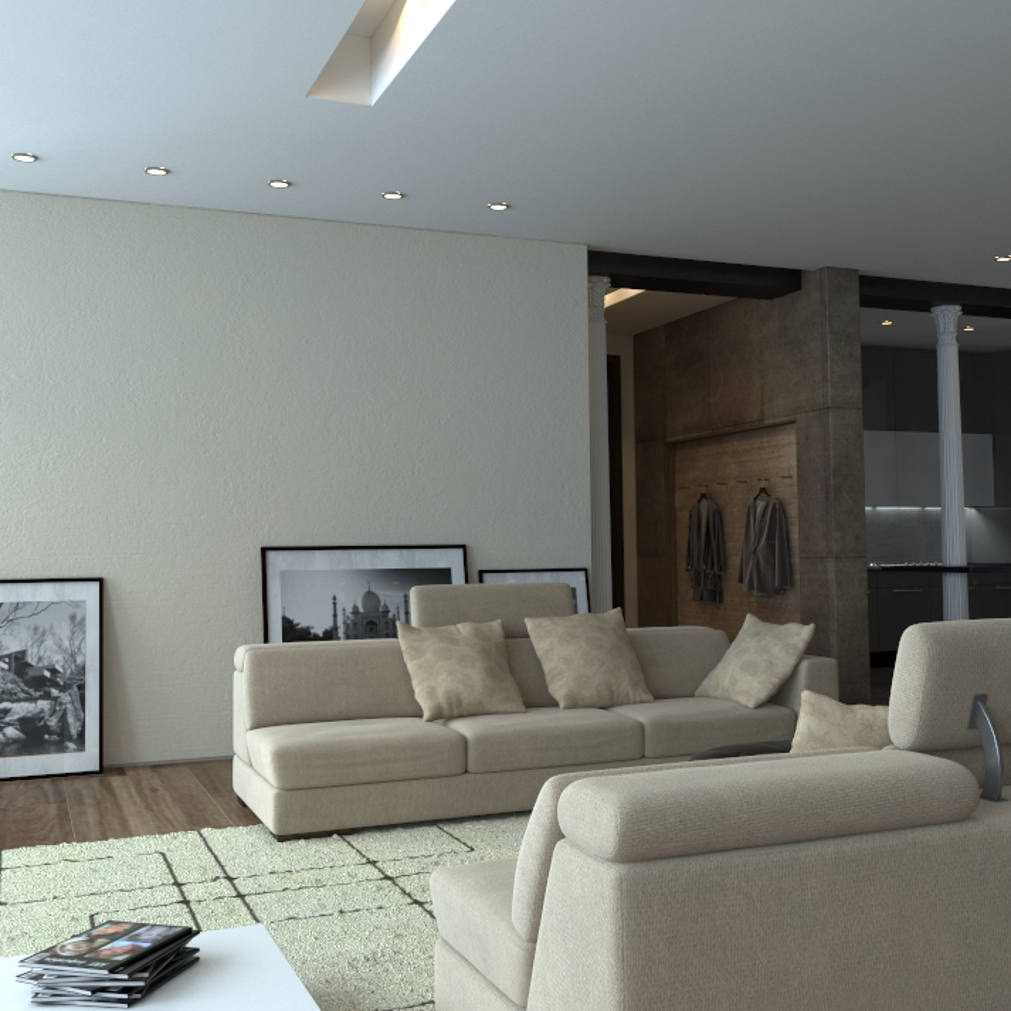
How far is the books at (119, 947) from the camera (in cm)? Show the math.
Opposite edges: (20, 966), (195, 932)
Actual size ≈ 38.5 cm
Apparent size = sqrt((195 - 20)^2 + (966 - 932)^2) = 178 px
Focal length ≈ 1260 px
Distance from the camera = focal length * actual size / apparent size = 1260 * 38.5 / 178 = 272.5 cm
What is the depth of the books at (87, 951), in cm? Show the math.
Opposite edges: (22, 965), (170, 927)
Actual size ≈ 33.0 cm
Apparent size = sqrt((170 - 22)^2 + (965 - 927)^2) = 153 px
Distance from the camera = focal length * actual size / apparent size = 1260 * 33.0 / 153 = 271.8 cm
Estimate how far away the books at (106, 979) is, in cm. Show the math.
Opposite edges: (15, 979), (199, 949)
Actual size ≈ 40.3 cm
Apparent size = sqrt((199 - 15)^2 + (979 - 949)^2) = 186 px
Distance from the camera = focal length * actual size / apparent size = 1260 * 40.3 / 186 = 273.0 cm
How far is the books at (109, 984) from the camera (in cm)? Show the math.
Opposite edges: (31, 994), (198, 960)
Actual size ≈ 37.0 cm
Apparent size = sqrt((198 - 31)^2 + (994 - 960)^2) = 170 px
Distance from the camera = focal length * actual size / apparent size = 1260 * 37.0 / 170 = 274.2 cm
